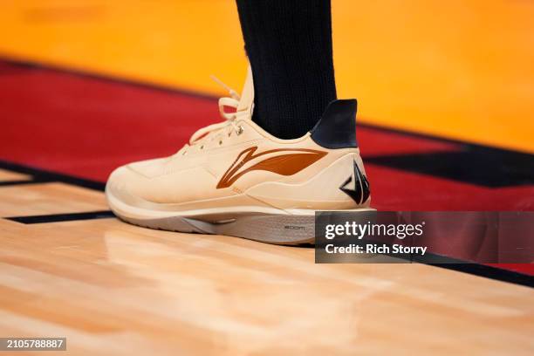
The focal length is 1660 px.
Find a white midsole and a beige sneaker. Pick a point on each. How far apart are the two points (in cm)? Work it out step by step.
White midsole: pixel (200, 213), depth ≈ 199.8 cm
Beige sneaker: pixel (247, 177), depth ≈ 195.8 cm
Difference across the image ≈ 7.1 cm
Depth difference = 199.8 − 195.8 = 4.0 cm
Straight-line distance = √(difference across the image² + depth difference²) = √(7.1² + 4.0²) = 8.1 cm
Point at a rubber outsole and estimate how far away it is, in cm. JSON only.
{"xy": [227, 224], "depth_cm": 199.2}
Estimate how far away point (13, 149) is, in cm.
256.8
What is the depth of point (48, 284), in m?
1.760
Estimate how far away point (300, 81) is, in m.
1.950
